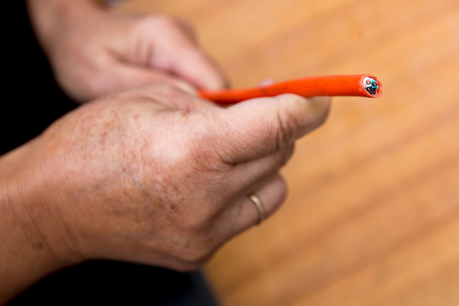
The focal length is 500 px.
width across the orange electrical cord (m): 0.007
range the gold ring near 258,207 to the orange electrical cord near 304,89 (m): 0.071
